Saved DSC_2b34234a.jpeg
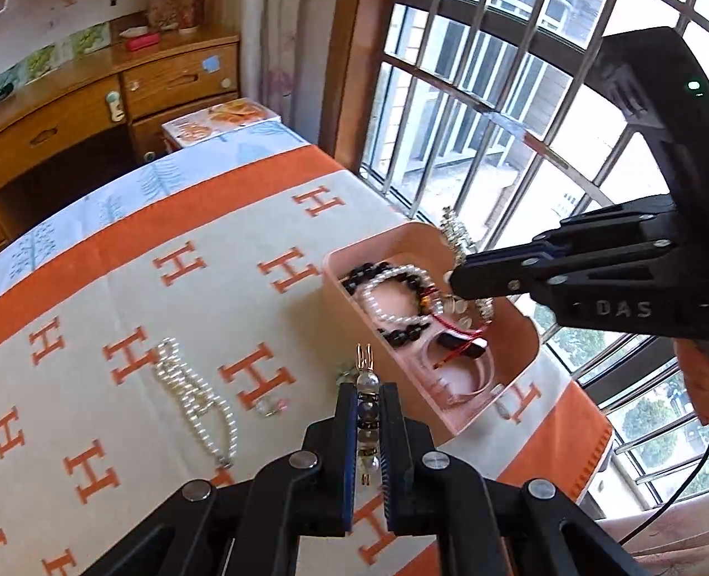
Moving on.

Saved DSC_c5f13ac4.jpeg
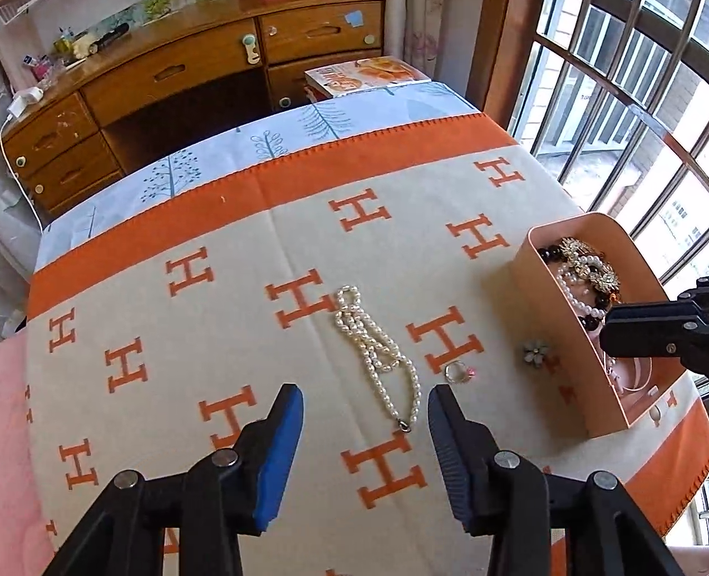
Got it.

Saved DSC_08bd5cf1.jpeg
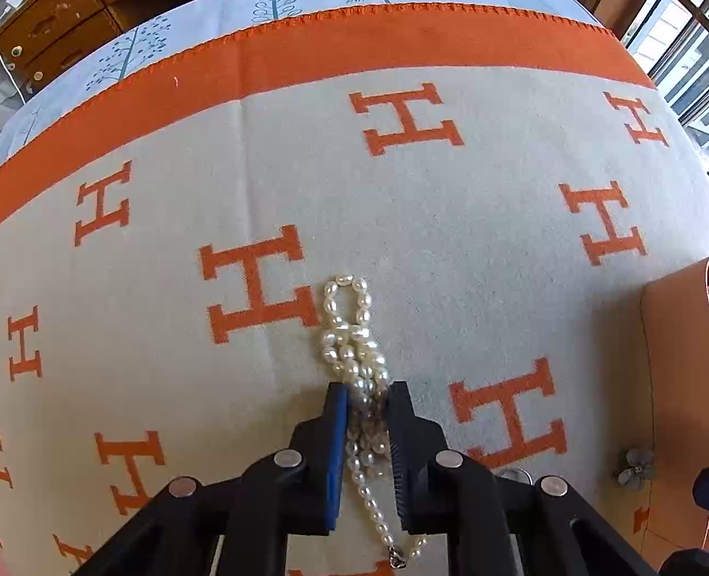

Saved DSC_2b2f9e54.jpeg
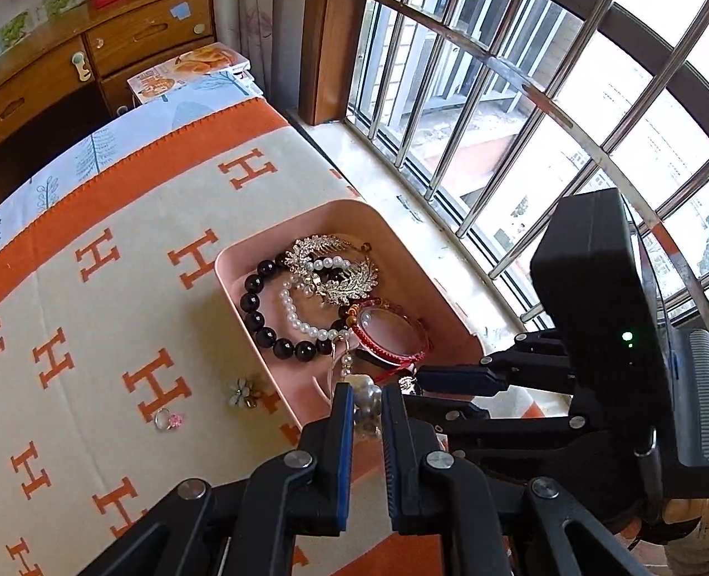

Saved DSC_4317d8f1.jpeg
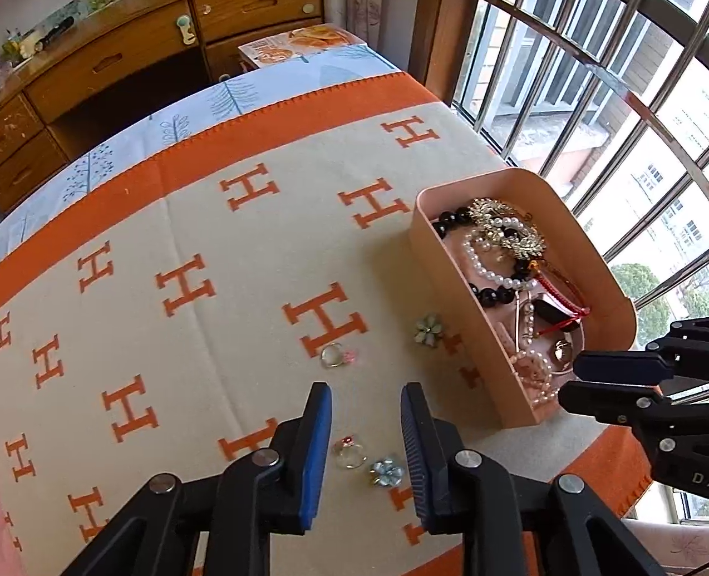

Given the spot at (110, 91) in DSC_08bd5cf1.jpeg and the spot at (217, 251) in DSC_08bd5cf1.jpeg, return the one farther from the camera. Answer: That would be the spot at (110, 91) in DSC_08bd5cf1.jpeg.
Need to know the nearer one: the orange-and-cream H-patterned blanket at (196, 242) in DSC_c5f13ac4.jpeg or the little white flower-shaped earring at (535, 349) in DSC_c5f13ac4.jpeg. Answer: The little white flower-shaped earring is closest.
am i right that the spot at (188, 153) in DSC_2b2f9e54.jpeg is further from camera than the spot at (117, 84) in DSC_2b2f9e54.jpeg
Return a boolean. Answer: false
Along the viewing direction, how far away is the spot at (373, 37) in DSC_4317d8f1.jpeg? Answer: Approximately 81.3 cm.
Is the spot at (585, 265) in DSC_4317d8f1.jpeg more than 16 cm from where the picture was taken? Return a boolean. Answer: true
